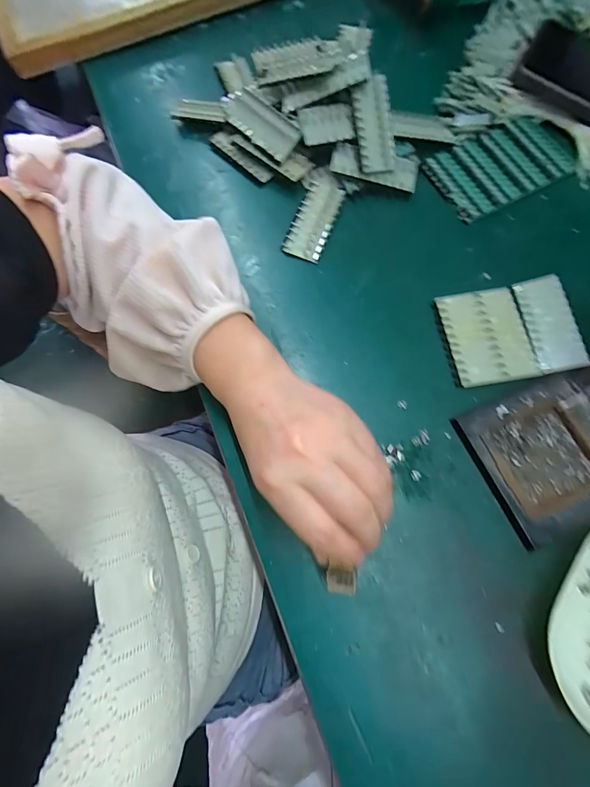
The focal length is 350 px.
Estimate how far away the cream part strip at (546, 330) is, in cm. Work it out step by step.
Edges: (535, 278), (568, 370)
True span ≈ 8.0 cm
Span in pixels = √((568 - 535)² + (370 - 278)²) = 98 px
Distance = focal length · true span / span in pixels = 350 · 8.0 / 98 = 28.6 cm
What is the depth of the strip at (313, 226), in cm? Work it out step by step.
Edges: (330, 181), (298, 259)
True span ≈ 7.9 cm
Span in pixels = √((330 - 298)² + (259 - 181)²) = 84 px
Distance = focal length · true span / span in pixels = 350 · 7.9 / 84 = 32.9 cm
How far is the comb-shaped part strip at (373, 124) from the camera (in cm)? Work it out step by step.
Edges: (371, 74), (383, 173)
True span ≈ 9.0 cm
Span in pixels = √((383 - 371)² + (173 - 74)²) = 100 px
Distance = focal length · true span / span in pixels = 350 · 9.0 / 100 = 31.5 cm
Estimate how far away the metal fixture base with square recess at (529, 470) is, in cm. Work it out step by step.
Edges: (532, 382), (532, 549)
True span ≈ 12.2 cm
Span in pixels = 549 - 382 = 167 px
Distance = focal length · true span / span in pixels = 350 · 12.2 / 167 = 25.6 cm
